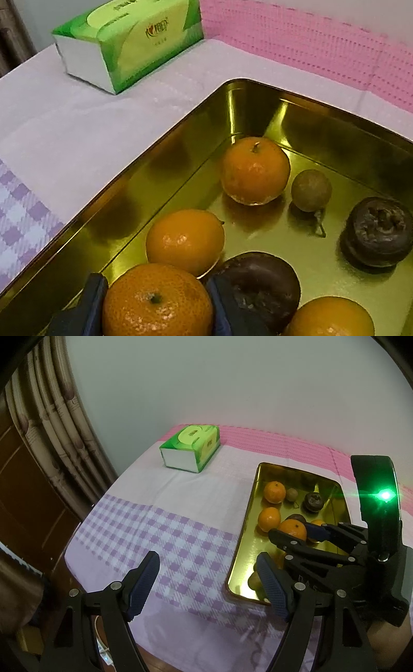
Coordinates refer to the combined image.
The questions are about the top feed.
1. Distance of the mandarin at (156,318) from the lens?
about 9.4 cm
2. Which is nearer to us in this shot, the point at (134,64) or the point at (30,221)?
the point at (30,221)
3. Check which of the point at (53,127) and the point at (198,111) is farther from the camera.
the point at (53,127)
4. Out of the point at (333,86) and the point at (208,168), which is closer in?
the point at (208,168)
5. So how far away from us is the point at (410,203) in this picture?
about 18.3 cm
